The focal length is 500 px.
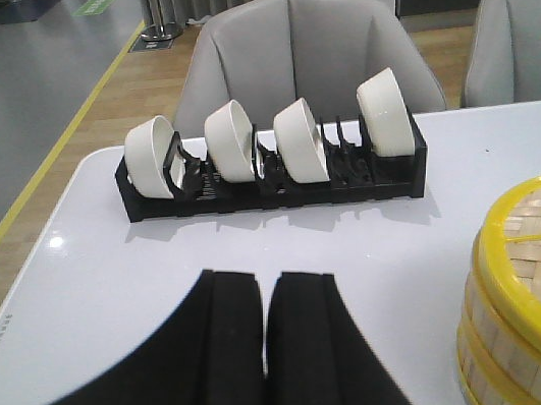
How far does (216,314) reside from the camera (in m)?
0.10

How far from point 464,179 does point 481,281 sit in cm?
34.6

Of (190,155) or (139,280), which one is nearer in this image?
(139,280)

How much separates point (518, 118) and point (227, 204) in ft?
1.58

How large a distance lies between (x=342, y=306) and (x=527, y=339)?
280 millimetres

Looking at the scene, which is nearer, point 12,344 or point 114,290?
point 12,344

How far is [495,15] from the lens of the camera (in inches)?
36.09

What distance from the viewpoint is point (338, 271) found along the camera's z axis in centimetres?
57.4

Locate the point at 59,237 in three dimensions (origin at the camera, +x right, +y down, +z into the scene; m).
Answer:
(-0.285, 0.047, 0.677)

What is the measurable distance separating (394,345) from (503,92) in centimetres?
64.0

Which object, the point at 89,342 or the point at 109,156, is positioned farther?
the point at 109,156

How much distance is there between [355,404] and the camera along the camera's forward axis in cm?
7.5

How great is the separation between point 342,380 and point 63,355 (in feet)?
1.67

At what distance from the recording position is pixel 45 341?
0.54 m

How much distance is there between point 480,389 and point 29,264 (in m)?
0.53

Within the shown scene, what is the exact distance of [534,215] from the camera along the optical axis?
38.5 cm

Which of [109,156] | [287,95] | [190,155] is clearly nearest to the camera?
[190,155]

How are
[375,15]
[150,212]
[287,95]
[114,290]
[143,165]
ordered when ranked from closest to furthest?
[114,290], [143,165], [150,212], [375,15], [287,95]

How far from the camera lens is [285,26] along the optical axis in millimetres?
934

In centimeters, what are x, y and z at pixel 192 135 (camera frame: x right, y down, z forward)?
(-13.7, -11.7, 87.2)

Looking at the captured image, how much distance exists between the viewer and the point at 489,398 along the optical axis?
395 mm

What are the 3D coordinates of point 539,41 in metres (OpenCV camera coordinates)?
(0.504, -0.303, 0.944)

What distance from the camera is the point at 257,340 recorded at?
8.9 centimetres
